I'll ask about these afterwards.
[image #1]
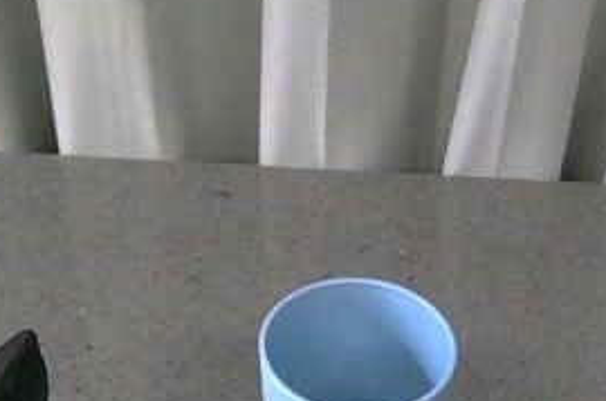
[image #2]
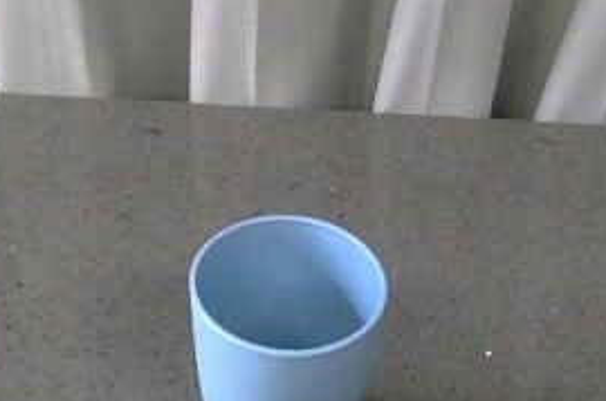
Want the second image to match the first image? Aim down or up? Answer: up
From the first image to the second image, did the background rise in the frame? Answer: yes
